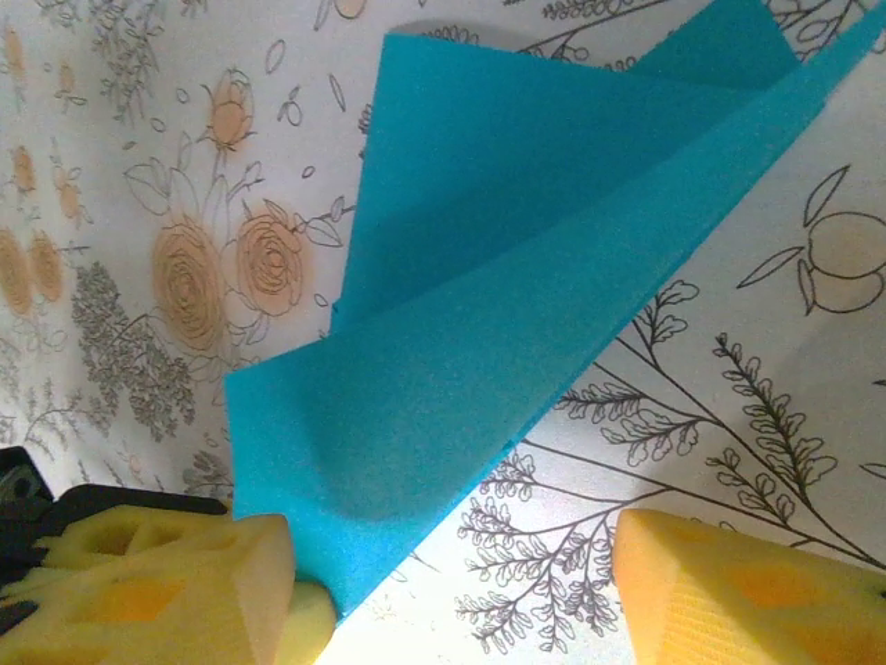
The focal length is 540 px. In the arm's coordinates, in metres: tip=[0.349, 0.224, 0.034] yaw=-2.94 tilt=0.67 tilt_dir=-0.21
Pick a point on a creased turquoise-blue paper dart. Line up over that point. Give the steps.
Creased turquoise-blue paper dart: pixel (518, 225)
Going straight down, the gripper lands at: (512, 491)
Error right in the picture ≈ 0.004 m
Error up in the picture ≈ 0.053 m
Picture right, in the arm's axes = (cos(yaw), sin(yaw)) = (cos(-2.94), sin(-2.94)) = (-0.980, -0.200)
Picture up, in the arm's axes = (-sin(yaw), cos(yaw)) = (0.200, -0.980)
Move = error right * picture right + error up * picture up = 0.004 * (-0.980, -0.200) + 0.053 * (0.200, -0.980) = (0.007, -0.053) m
Target = tip + move = (0.349, 0.224) + (0.007, -0.053) = (0.356, 0.171) m
Length of the move = sqrt(0.007^2 + (-0.053)^2) = 0.053 m
Lined up before moving (within 0.02 m)? 0.053 >= 0.02, so no
